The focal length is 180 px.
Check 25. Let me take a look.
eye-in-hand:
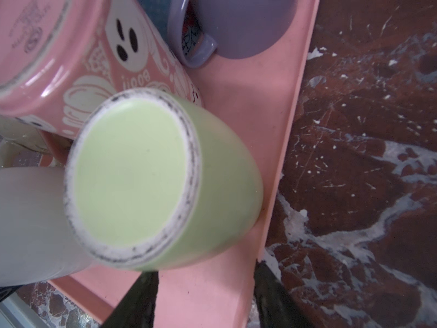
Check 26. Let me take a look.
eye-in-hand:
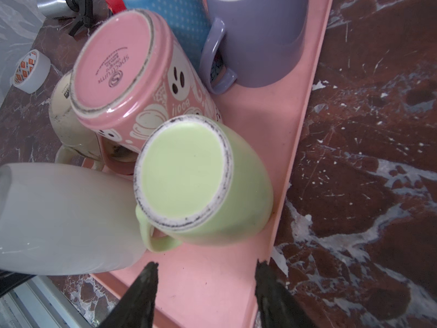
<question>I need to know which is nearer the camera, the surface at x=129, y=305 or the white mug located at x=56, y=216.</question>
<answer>Looks like the surface at x=129, y=305.</answer>
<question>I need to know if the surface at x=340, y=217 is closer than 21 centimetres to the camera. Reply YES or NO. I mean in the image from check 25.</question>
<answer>YES.</answer>
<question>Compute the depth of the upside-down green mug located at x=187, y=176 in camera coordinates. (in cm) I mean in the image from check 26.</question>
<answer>The upside-down green mug located at x=187, y=176 sits about 9.1 centimetres away.</answer>
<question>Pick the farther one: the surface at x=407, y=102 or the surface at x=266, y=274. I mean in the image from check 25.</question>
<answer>Farther: the surface at x=407, y=102</answer>
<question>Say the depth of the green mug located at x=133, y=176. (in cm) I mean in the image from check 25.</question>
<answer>The depth is 6.0 centimetres.</answer>
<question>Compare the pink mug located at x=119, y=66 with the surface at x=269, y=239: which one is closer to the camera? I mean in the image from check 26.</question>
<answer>The pink mug located at x=119, y=66 is nearer the lens.</answer>
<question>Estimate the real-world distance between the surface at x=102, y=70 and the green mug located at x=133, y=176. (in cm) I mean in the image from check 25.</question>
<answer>I get 4.8 centimetres.</answer>
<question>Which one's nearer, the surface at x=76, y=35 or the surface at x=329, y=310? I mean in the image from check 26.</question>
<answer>It's the surface at x=329, y=310.</answer>
